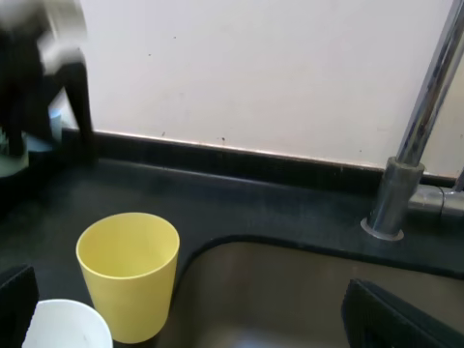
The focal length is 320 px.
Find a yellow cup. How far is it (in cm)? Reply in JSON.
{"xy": [128, 245], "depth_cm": 27.1}
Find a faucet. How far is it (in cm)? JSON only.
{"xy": [400, 188], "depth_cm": 34.7}
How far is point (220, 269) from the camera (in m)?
0.335
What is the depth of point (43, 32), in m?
0.224
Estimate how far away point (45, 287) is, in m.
0.304
